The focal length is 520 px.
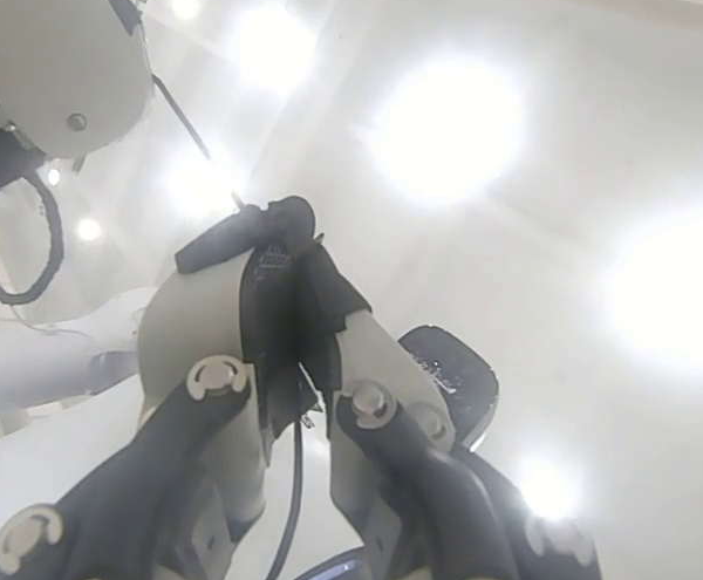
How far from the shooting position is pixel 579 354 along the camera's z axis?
2615 millimetres

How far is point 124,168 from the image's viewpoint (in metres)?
5.07

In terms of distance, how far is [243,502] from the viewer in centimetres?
10.6

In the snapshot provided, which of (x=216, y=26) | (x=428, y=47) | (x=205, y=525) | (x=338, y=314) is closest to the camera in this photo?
(x=205, y=525)

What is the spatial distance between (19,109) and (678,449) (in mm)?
2747

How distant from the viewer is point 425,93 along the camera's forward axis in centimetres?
305.1

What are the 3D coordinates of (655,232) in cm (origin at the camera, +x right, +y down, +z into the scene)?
(130.1, -26.1, 240.1)

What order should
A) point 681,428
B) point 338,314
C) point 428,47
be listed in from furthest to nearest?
point 428,47, point 681,428, point 338,314

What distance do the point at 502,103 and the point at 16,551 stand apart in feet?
9.90

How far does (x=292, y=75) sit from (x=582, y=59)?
1983 millimetres

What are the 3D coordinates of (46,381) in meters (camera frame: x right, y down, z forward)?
(-0.295, 0.086, 0.478)

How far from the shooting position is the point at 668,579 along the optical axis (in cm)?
233.4

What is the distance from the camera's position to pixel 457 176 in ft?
9.64

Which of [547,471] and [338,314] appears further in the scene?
[547,471]

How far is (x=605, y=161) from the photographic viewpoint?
2.62m

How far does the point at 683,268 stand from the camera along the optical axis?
6.974 feet

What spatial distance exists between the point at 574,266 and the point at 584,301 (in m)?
0.17

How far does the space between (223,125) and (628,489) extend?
12.385 ft

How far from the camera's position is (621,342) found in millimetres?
2491

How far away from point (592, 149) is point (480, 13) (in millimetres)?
1080

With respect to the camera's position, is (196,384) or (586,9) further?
(586,9)

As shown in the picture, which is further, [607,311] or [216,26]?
[216,26]

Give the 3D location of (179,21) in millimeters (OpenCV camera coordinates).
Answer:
(-1698, -2624, 4833)
